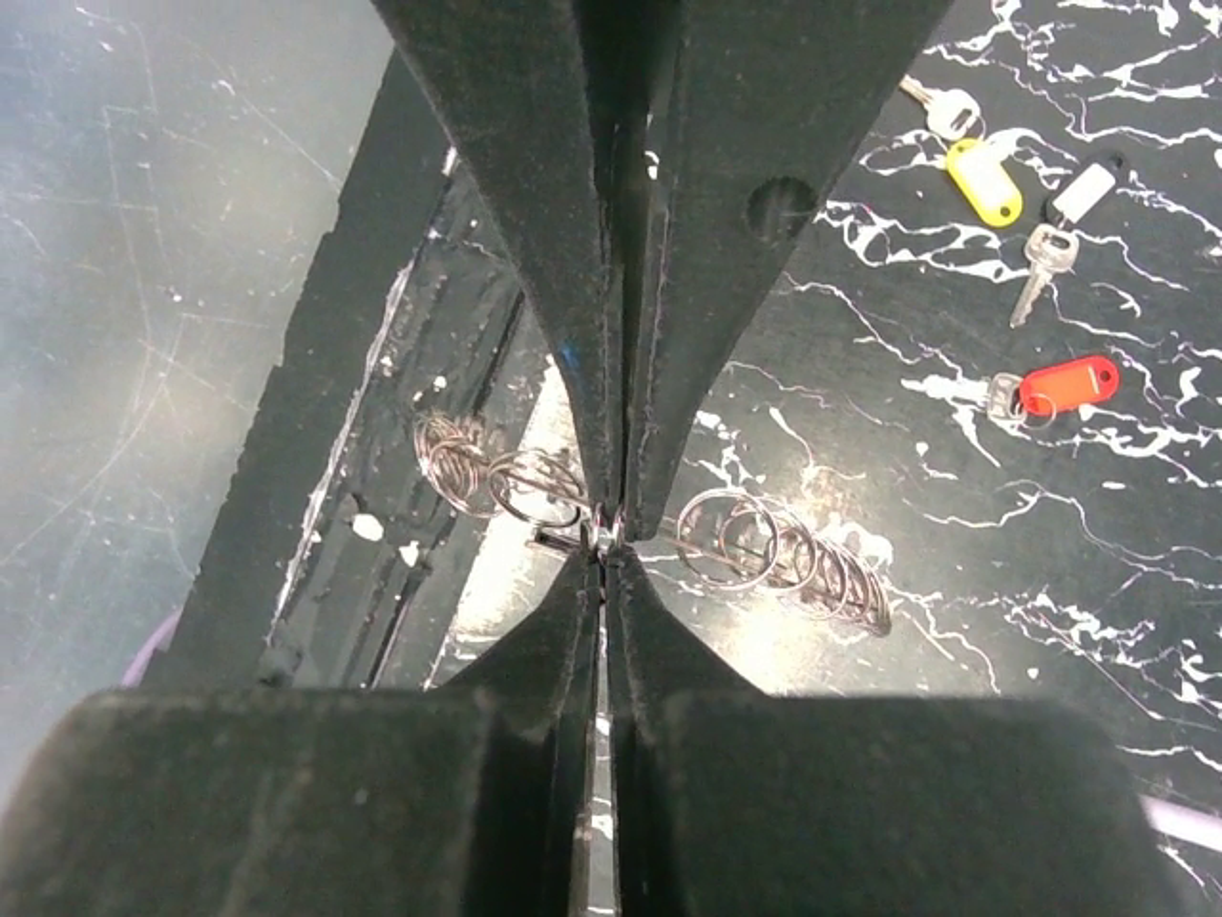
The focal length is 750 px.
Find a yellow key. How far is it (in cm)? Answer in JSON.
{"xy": [974, 163], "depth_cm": 37.9}
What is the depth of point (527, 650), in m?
0.09
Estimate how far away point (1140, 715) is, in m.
0.37
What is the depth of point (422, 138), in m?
0.42
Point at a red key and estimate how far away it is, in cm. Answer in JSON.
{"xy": [1089, 381], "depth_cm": 37.2}
